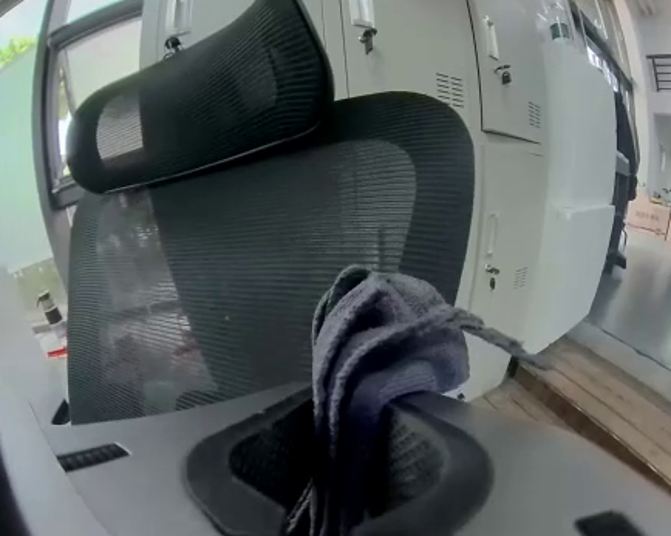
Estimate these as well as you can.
Which of the surface at [507, 164] and the surface at [280, 115] is the camera farther from?
=> I'd go with the surface at [507, 164].
Which of the surface at [551, 342] and the surface at [461, 96] is the camera farther from?
=> I'd go with the surface at [551, 342].
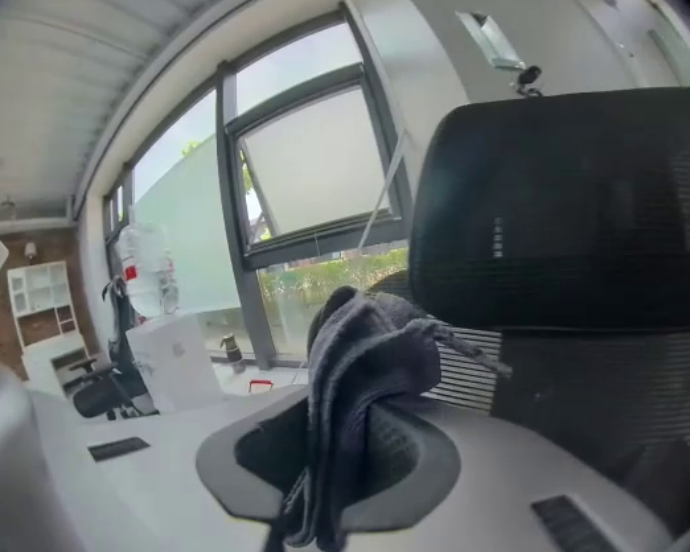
Which of the surface at [221, 123] and the surface at [344, 399] is the camera farther from?
=> I'd go with the surface at [221, 123].
Which of the surface at [209, 138] and the surface at [360, 432] is the camera farther from?
=> I'd go with the surface at [209, 138].
